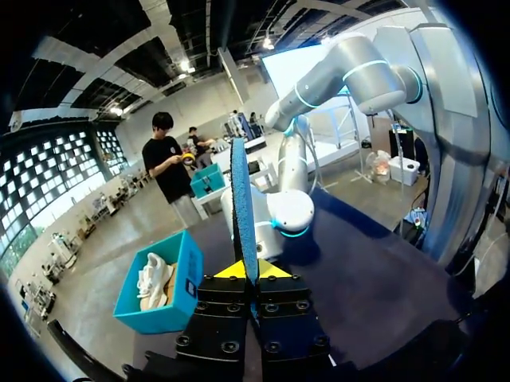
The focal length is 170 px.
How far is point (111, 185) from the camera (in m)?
5.644
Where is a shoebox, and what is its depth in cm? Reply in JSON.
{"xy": [156, 317], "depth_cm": 32.0}
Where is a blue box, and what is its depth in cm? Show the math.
Location: (208, 179)
Edge pixels: (192, 188), (222, 173)
Size in the image = sqrt((222 - 192)^2 + (188 - 173)^2) = 34 px
Physical size: about 29.9 cm
Distance = focal length * physical size / size in the image = 170 * 29.9 / 34 = 149.5 cm
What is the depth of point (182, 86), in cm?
568.7
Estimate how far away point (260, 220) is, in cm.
36.2
